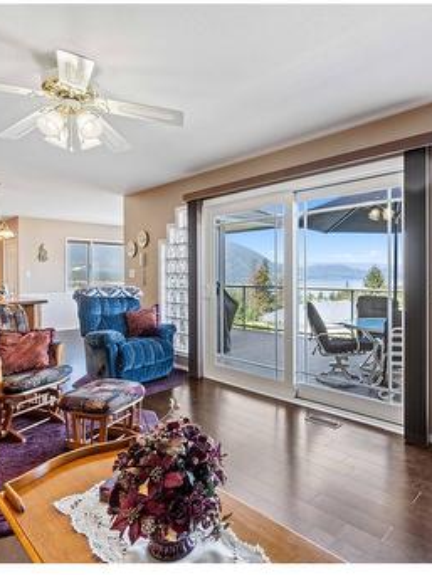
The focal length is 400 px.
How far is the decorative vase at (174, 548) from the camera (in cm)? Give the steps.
Edges: (146, 548), (195, 545)
Physical size ~ 13.0 cm
Size in the image = sqrt((195 - 146)**2 + (548 - 545)**2) = 49 px
Depth = focal length * physical size / size in the image = 400 * 13.0 / 49 = 106.1 cm
